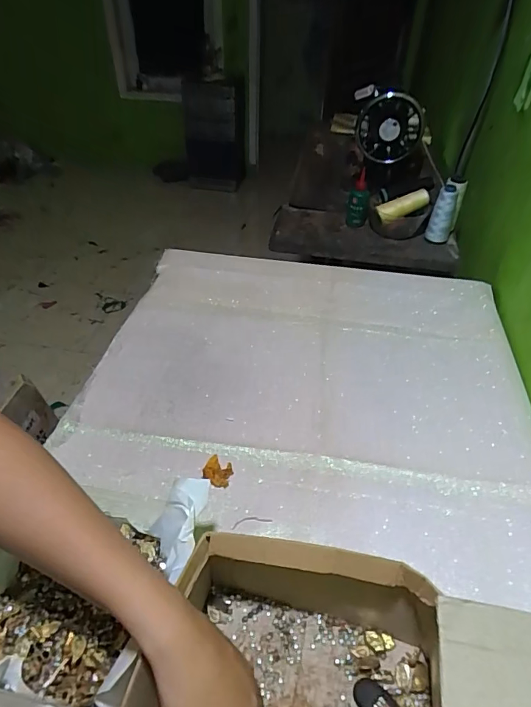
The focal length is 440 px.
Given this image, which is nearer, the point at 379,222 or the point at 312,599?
the point at 312,599

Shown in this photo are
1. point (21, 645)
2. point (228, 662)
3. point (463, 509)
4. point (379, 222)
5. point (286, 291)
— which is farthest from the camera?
point (379, 222)

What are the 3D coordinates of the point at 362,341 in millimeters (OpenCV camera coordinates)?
(152, -20, 689)

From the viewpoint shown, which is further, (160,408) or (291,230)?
(291,230)

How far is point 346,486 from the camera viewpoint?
19.80 inches

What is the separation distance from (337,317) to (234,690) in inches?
21.16

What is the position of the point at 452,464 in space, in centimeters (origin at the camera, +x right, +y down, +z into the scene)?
(22.2, 13.2, 52.3)

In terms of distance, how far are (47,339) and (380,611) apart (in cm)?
171.4

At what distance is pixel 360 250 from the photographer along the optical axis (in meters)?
0.889

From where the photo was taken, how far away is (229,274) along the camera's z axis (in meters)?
0.811

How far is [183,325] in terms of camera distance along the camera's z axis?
2.381ft

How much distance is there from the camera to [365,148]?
944 mm

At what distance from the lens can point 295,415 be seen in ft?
1.890

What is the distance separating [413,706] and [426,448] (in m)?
0.264

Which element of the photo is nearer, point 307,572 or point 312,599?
point 307,572

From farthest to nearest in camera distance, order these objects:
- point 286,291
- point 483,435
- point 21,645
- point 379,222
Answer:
point 379,222 → point 286,291 → point 483,435 → point 21,645

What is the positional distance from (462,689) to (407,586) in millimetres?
69

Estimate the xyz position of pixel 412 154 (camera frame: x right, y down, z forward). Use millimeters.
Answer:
(307, -417, 919)

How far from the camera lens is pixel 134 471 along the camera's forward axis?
519 millimetres

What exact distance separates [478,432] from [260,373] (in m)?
0.299

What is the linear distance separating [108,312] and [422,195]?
138.0 cm

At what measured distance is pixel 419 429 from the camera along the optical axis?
564 millimetres

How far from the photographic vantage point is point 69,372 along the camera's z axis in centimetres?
154.6
